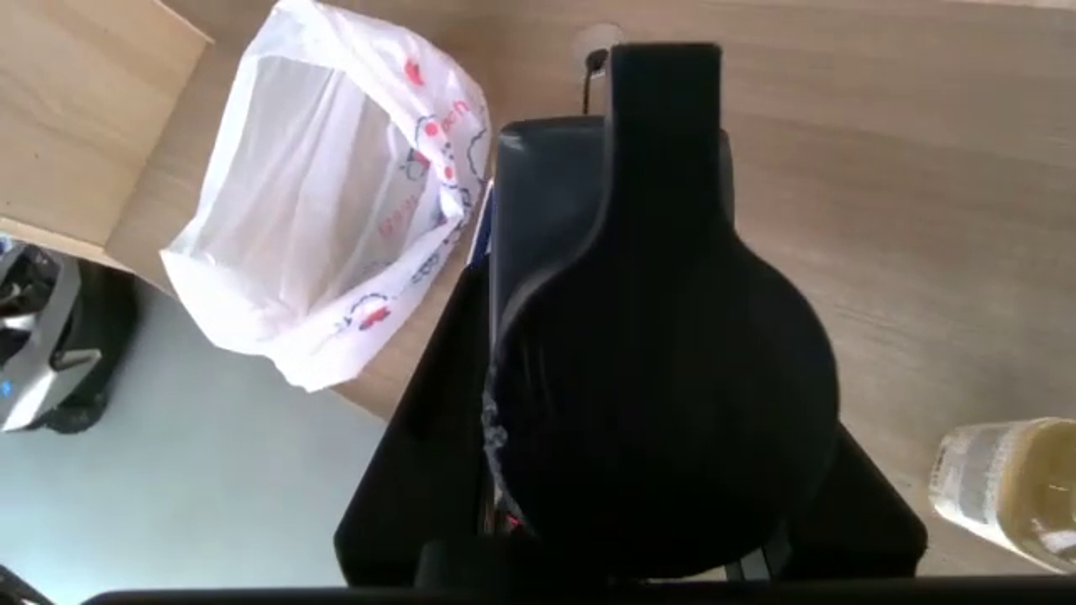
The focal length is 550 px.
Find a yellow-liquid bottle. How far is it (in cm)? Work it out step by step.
Pixel: (1002, 478)
Edge pixels: (1002, 424), (1002, 545)
Size in pixels = 545 - 424 = 121 px
True size ≈ 5.3 cm
Depth = focal length * true size / size in pixels = 550 * 5.3 / 121 = 24.1 cm
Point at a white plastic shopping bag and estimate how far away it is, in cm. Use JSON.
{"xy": [342, 187], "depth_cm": 56.0}
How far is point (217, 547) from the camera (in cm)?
143.7
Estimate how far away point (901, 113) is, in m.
0.405
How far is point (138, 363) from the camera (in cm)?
174.3
